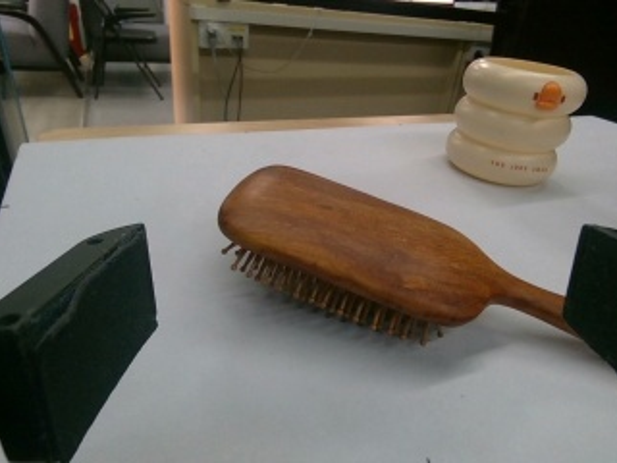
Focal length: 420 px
**Estimate how far from the lens the brush at (359, 247) is. Use cm. A rough figure will do.**
Around 18 centimeters

**Give me the range from the camera to the spot at pixel (575, 394). Use cm. A rough figure will do.**
Around 18 centimeters

**is the spot at pixel (78, 20) nearer to camera compared to the spot at pixel (535, 163)**
No

**Where along the depth axis is the spot at pixel (533, 253), counting from the camera? Use cm. A rough figure will do.**
Around 28 centimeters

